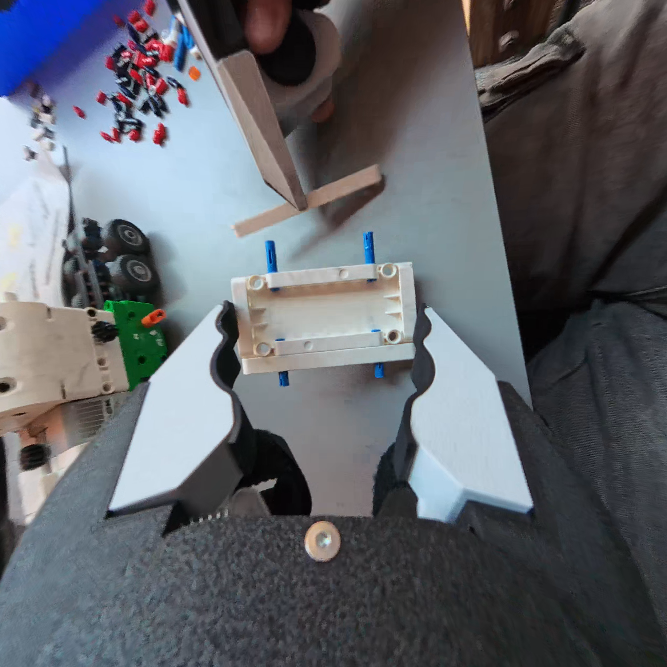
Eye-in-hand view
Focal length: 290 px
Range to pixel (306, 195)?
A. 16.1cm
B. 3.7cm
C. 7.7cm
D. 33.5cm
A
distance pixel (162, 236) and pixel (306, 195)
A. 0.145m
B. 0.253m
A
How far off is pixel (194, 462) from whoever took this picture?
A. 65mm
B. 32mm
A
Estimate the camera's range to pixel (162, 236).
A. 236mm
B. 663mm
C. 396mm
A
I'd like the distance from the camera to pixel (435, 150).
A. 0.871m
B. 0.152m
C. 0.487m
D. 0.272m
B
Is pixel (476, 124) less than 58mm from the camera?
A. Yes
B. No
B
